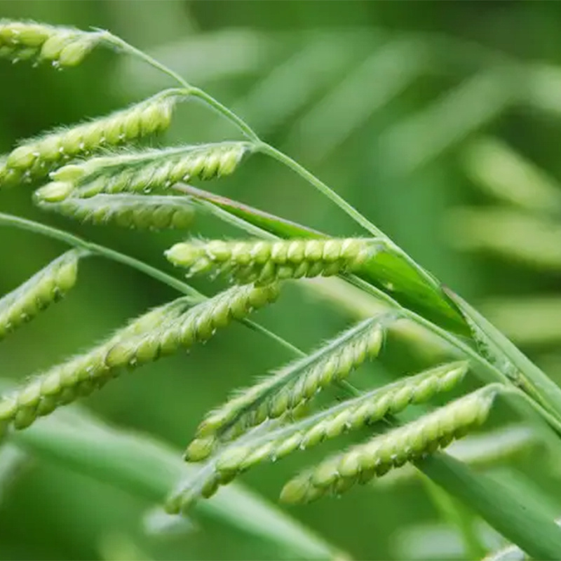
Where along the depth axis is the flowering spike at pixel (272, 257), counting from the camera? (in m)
about 0.268 metres
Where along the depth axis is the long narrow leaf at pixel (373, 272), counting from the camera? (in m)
about 0.300 metres
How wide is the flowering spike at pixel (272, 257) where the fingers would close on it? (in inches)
about 0.2 inches
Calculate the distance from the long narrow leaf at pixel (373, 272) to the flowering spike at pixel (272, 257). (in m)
about 0.036 metres
